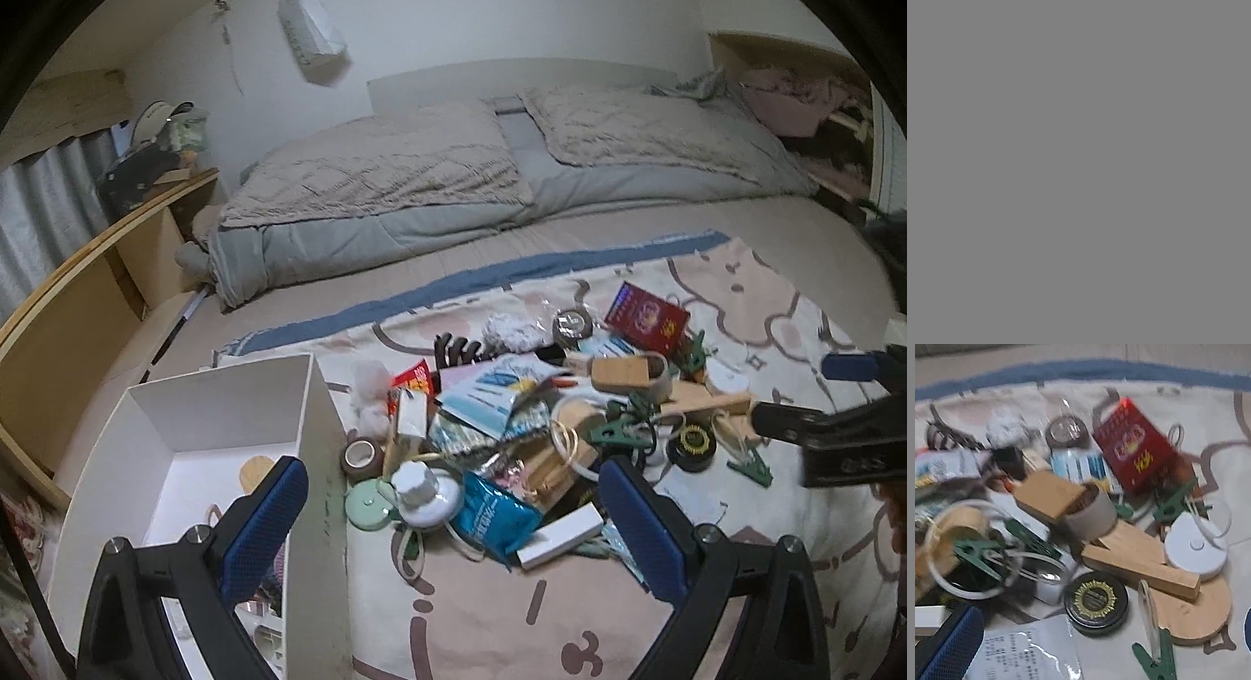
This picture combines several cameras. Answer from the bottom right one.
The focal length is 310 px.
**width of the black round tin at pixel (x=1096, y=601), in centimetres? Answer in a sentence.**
The true width of the black round tin at pixel (x=1096, y=601) is 4.4 centimetres.

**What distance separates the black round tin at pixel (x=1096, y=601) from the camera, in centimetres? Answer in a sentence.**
The camera is separated from the black round tin at pixel (x=1096, y=601) by 20.1 centimetres.

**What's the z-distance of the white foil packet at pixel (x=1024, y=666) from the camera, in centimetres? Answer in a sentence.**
The estimated depth of the white foil packet at pixel (x=1024, y=666) from the camera is 18.7 centimetres.

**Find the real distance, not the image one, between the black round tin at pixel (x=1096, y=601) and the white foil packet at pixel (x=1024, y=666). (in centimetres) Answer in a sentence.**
Going straight from the black round tin at pixel (x=1096, y=601) to the white foil packet at pixel (x=1024, y=666) covers 7.0 centimetres.

